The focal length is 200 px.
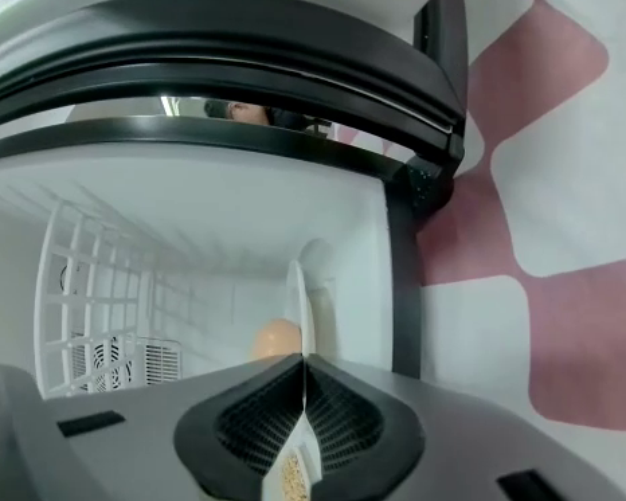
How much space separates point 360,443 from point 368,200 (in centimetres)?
11.6

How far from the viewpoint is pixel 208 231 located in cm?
16.0

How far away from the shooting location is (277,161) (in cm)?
9.5

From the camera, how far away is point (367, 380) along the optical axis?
2.98 inches

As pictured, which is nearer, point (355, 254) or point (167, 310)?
point (355, 254)

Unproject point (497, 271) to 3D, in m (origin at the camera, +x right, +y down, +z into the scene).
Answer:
(0.096, 0.010, 0.085)

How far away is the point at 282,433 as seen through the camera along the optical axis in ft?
0.269

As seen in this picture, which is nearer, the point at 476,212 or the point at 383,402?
the point at 383,402

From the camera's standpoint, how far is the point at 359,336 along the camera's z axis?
111 millimetres

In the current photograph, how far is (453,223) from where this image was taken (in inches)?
4.53

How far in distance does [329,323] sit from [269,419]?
82 millimetres

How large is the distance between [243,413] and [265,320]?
0.216 m

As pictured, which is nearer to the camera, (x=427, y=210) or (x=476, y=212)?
(x=476, y=212)

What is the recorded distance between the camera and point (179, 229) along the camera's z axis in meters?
0.152

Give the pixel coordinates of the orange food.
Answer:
(276, 340)

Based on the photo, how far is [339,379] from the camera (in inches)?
3.08

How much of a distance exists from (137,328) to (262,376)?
250mm

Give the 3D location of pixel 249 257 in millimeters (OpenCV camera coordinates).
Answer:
(-73, 7, 226)
